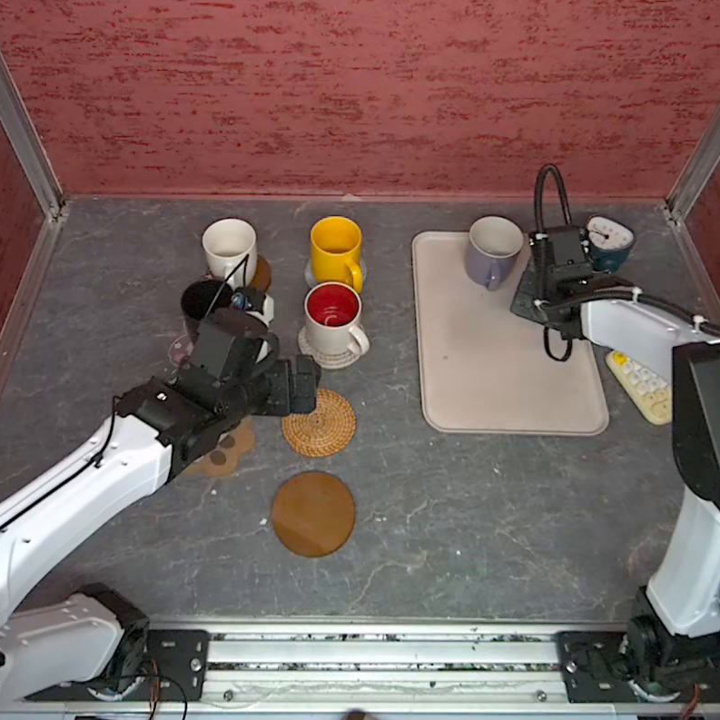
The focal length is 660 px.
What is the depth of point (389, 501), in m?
0.885
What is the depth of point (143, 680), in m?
0.744
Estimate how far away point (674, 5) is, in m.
0.964
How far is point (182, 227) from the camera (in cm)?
120.7
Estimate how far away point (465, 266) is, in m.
1.129
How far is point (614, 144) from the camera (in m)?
1.173
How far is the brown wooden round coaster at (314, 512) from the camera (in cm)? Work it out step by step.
Actual span ≈ 11.0 cm
Edges: (283, 543), (344, 482)
Apparent span = √((344 − 283)² + (543 − 482)²) = 86 px
Depth = focal length × actual span ÷ apparent span = 660 × 11.0 ÷ 86 = 84.4 cm
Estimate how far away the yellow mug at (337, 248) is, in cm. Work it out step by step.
Actual span ≈ 11.8 cm
Edges: (337, 212), (337, 284)
Apparent span = 284 − 212 = 72 px
Depth = focal length × actual span ÷ apparent span = 660 × 11.8 ÷ 72 = 108.2 cm
